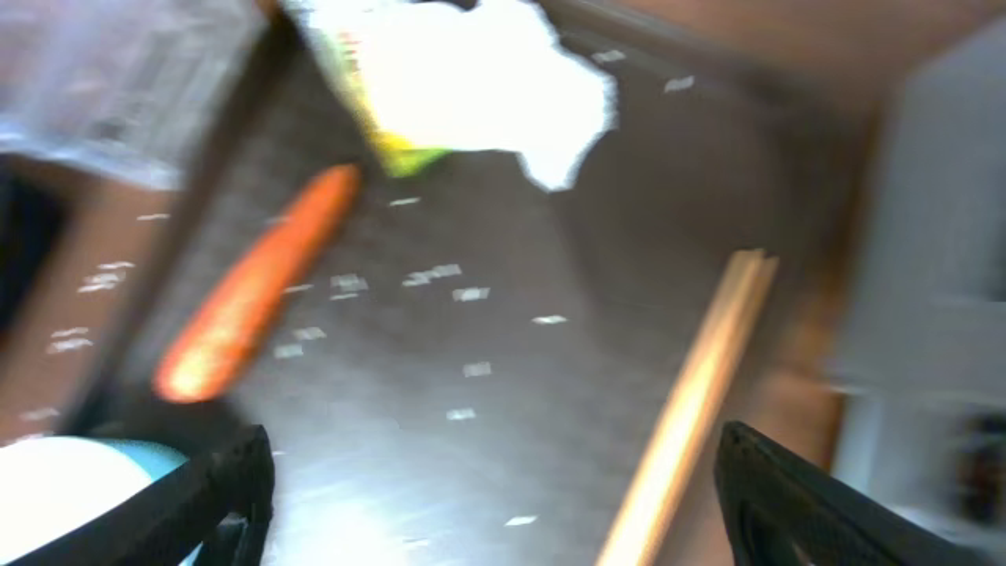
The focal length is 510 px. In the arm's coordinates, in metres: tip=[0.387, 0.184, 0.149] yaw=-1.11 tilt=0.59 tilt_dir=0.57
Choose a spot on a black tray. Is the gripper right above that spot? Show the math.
Black tray: at (714, 175)
Spot straight below the gripper: (523, 403)
Gap right in the picture ≈ 0.095 m
Gap up in the picture ≈ 0.111 m
Picture right, in the arm's axes = (cos(yaw), sin(yaw)) = (cos(-1.11), sin(-1.11)) = (0.445, -0.896)
Picture up, in the arm's axes = (-sin(yaw), cos(yaw)) = (0.896, 0.445)
Move = gap right × picture right + gap up × picture up = 0.095 × (0.445, -0.896) + 0.111 × (0.896, 0.445) = (0.142, -0.036) m
Goal = tip + move = (0.387, 0.184) + (0.142, -0.036) = (0.529, 0.148) m
Length of the move = √(0.142² + (-0.036)²) = 0.146 m
Lined up (within 0.02 m)? 0.146 ≥ 0.02, so no
